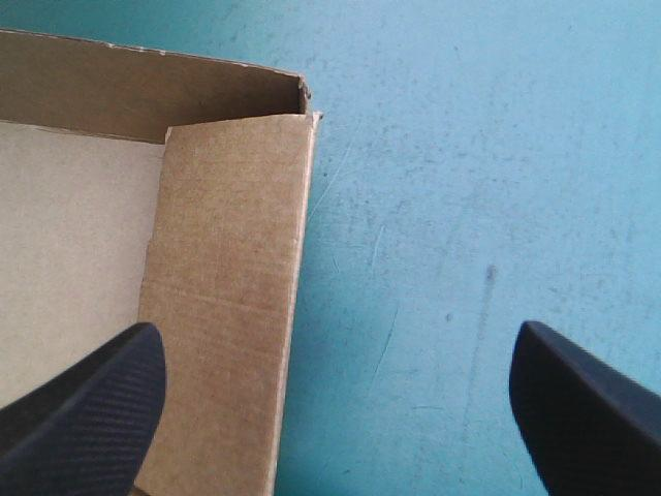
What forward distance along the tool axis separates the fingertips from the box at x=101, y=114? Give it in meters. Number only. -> 0.178
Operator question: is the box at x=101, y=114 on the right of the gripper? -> no
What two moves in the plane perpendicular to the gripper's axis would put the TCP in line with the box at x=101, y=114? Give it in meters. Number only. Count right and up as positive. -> [-0.125, 0.030]
